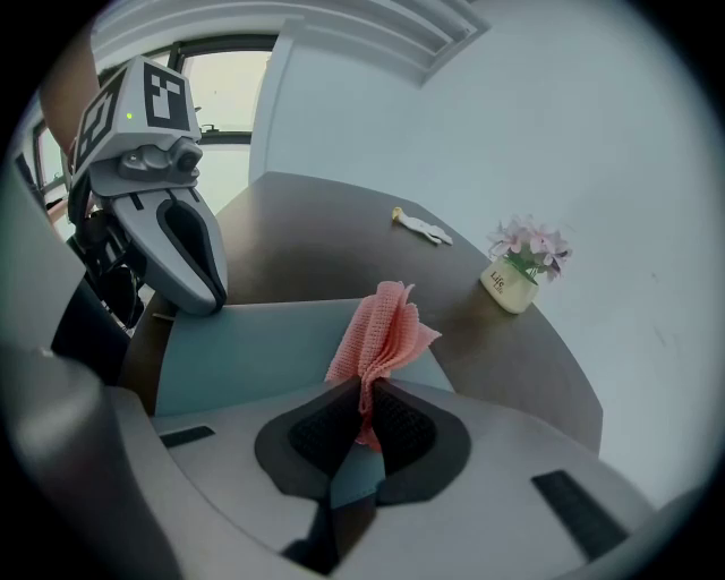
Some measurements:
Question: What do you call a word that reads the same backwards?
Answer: A palindrome

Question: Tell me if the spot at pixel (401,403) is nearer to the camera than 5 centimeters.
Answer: No.

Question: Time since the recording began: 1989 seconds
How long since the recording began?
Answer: 1989 seconds

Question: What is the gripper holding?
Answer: A pink cloth

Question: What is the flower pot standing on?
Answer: A dark brown table

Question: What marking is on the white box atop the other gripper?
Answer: It has black and white square marker patterns.

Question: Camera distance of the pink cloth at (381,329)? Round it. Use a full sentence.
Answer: From where the picture was taken, the pink cloth at (381,329) is about 12 centimeters away.

